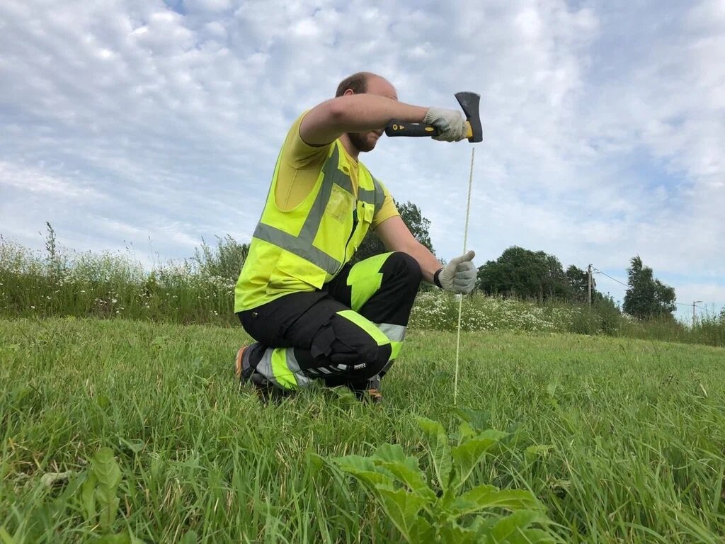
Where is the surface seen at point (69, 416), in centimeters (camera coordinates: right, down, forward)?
(-86, 43, 141)

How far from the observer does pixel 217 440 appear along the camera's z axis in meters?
1.34

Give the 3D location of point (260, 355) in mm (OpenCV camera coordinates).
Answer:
(-504, 413, 2352)

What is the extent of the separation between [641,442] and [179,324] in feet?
19.0

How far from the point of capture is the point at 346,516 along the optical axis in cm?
97

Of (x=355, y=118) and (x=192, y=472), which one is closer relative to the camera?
(x=192, y=472)

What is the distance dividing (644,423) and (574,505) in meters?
0.68

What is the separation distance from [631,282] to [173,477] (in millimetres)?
59212

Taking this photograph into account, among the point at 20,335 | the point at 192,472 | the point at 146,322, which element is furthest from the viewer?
the point at 146,322

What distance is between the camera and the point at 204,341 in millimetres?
3805

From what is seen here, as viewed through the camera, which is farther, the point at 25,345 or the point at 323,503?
the point at 25,345

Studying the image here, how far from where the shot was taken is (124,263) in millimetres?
7355

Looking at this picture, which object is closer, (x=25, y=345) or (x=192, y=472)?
(x=192, y=472)

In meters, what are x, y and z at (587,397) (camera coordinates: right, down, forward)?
(1.04, 0.58, 2.20)

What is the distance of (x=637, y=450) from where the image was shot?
4.24 ft

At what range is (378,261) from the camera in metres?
2.46

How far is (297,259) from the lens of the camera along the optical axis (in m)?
2.21

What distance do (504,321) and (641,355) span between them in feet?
21.9

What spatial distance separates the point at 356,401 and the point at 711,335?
14.0 metres

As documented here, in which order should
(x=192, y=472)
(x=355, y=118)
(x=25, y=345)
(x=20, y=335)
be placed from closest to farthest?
(x=192, y=472) → (x=355, y=118) → (x=25, y=345) → (x=20, y=335)

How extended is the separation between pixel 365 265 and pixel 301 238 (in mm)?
419

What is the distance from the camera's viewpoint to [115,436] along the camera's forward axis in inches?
51.7

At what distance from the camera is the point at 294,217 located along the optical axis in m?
2.24
